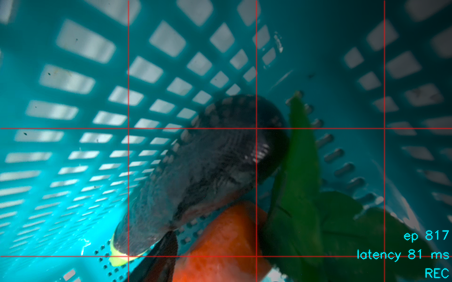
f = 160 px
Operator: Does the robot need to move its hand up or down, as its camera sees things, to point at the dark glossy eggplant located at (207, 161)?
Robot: Per the wrist feed, pointing the jaws at the dark glossy eggplant located at (207, 161) needs a move up.
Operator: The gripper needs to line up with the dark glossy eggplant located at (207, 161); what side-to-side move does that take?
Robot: To be in line with the dark glossy eggplant located at (207, 161), the fingertips should slide 8 mm left.
